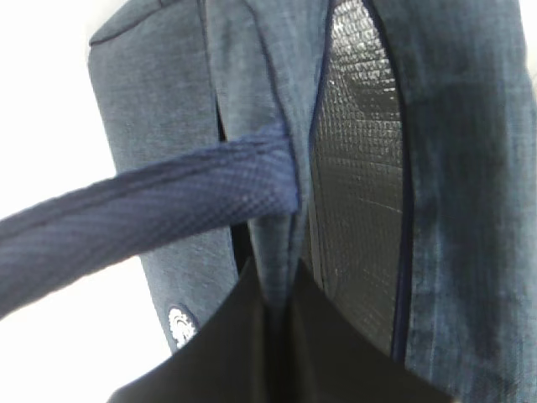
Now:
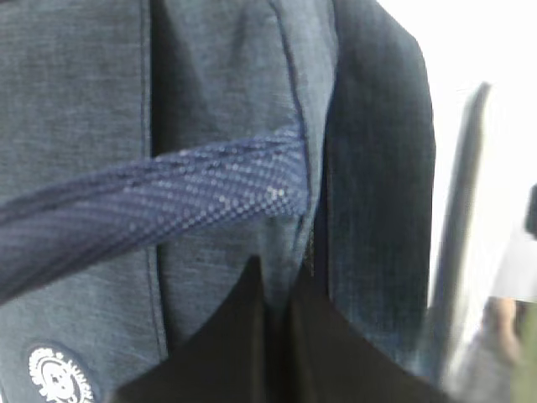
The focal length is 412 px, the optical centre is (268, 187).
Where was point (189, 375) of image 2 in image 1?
on the gripper
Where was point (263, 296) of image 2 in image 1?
on the gripper
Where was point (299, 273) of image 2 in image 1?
on the gripper
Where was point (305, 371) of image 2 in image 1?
on the gripper
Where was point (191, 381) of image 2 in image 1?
on the gripper
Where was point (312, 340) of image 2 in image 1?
on the gripper
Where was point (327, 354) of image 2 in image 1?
on the gripper
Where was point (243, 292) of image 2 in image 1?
on the gripper
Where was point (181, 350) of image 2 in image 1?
on the gripper
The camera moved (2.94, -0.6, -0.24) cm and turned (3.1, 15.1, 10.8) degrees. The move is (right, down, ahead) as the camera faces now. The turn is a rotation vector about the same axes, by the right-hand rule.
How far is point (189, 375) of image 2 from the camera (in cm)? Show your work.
In image 1: it moves with the camera, so can't triangulate
Estimated depth ≈ 6.3 cm
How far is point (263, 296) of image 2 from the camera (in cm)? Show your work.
In image 1: it moves with the camera, so can't triangulate
Estimated depth ≈ 9.7 cm
